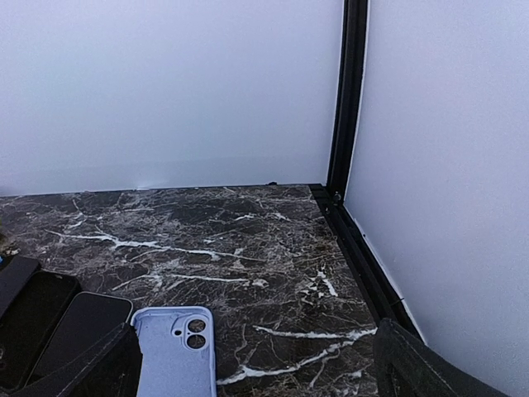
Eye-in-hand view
Would you say the end effector should go up or down, in its camera view, to point directly at the black phone case at x=30, y=320? Answer: Down.
How far across, left or right, is the black phone case at x=30, y=320 from the jaws? Answer: Left: 22.9 cm.
